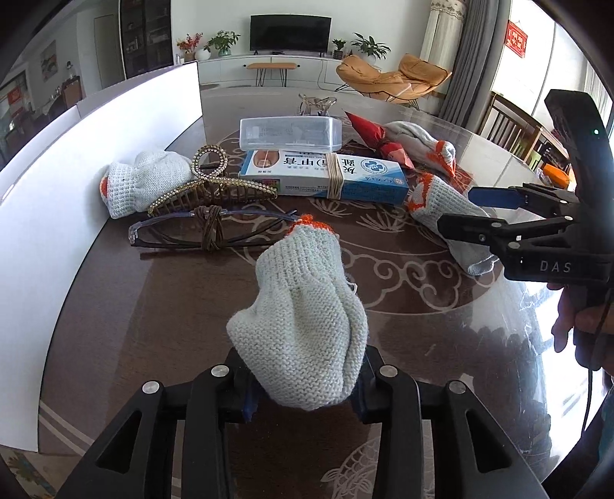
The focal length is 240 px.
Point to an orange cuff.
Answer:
(309, 221)

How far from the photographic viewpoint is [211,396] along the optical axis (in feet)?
0.223

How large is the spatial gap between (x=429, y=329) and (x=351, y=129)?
309 millimetres

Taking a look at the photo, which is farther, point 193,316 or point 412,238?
point 412,238

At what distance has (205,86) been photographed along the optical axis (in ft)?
6.790

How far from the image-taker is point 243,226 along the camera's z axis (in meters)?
0.182

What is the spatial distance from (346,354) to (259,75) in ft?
9.886

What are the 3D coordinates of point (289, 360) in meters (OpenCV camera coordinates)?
(-0.004, 0.030, 0.072)

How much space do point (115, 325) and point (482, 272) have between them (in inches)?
11.69

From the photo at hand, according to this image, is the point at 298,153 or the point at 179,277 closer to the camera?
the point at 179,277

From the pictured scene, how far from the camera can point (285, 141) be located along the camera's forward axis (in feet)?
0.643

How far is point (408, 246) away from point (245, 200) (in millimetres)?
144

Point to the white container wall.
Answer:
[76, 184]

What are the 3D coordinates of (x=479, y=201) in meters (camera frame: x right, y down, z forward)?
(0.172, -0.063, 0.174)

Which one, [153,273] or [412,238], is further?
[412,238]

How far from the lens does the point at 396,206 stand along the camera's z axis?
213mm

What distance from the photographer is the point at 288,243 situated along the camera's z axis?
0.100 meters

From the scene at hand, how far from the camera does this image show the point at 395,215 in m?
0.205

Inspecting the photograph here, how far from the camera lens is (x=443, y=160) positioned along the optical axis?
24.0 centimetres
